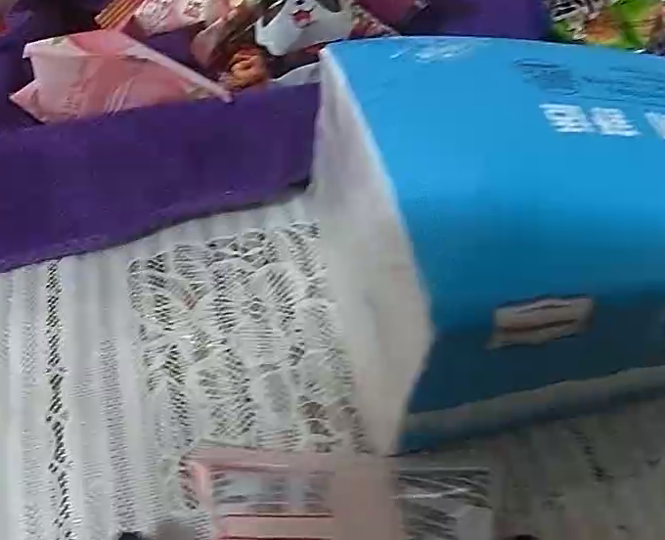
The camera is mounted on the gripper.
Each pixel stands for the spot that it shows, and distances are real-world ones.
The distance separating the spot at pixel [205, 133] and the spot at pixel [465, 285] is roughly 4 inches.
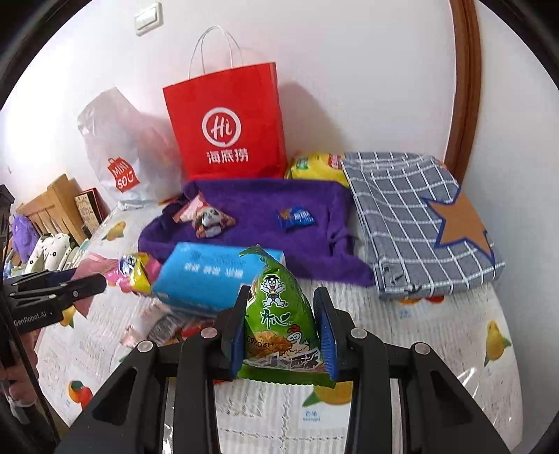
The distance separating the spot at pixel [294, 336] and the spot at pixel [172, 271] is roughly 8 inches.
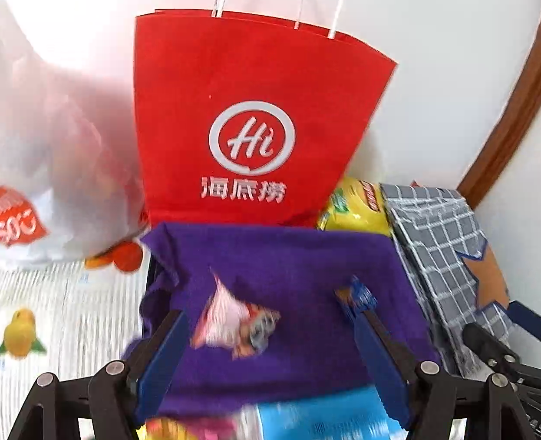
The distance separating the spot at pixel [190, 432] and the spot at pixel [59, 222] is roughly 9 inches.
